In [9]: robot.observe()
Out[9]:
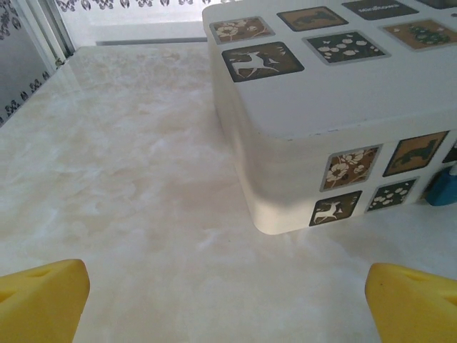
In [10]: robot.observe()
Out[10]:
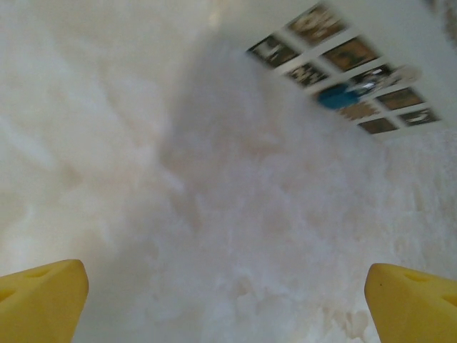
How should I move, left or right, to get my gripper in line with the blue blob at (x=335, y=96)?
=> right
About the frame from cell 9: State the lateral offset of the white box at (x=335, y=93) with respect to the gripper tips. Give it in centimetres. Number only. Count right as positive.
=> 5.2
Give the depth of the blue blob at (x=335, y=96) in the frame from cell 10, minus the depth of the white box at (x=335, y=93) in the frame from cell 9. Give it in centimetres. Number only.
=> 9.3
